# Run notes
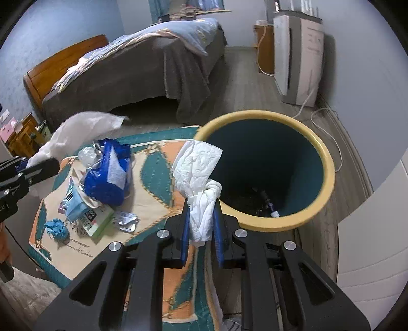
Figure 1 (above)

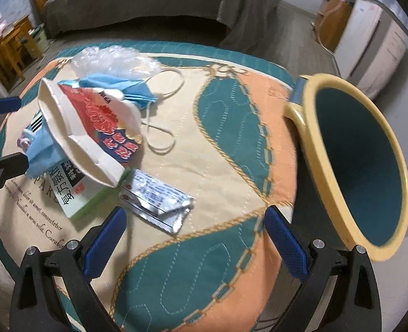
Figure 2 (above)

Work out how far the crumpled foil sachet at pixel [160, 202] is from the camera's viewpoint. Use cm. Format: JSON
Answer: {"estimate_cm": 11.6}
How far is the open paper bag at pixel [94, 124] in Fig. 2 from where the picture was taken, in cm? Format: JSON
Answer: {"estimate_cm": 10.6}
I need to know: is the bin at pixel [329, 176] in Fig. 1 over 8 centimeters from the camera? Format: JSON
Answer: {"estimate": true}
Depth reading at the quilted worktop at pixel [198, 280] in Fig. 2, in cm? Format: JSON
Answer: {"estimate_cm": 10.0}
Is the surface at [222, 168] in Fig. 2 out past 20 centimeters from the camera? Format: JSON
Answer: {"estimate": false}
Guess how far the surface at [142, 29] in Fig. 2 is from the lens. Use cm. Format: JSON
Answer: {"estimate_cm": 68.8}
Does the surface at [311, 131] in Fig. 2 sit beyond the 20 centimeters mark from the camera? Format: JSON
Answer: {"estimate": false}
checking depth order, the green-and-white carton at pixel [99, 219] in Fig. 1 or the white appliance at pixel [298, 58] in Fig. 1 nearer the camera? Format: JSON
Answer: {"estimate": "green-and-white carton"}
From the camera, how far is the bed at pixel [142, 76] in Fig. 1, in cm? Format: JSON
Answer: {"estimate_cm": 68.1}
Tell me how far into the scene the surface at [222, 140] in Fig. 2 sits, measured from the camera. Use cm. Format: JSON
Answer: {"estimate_cm": 14.7}
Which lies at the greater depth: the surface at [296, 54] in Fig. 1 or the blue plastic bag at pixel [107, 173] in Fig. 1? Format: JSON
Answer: {"estimate": "surface at [296, 54] in Fig. 1"}
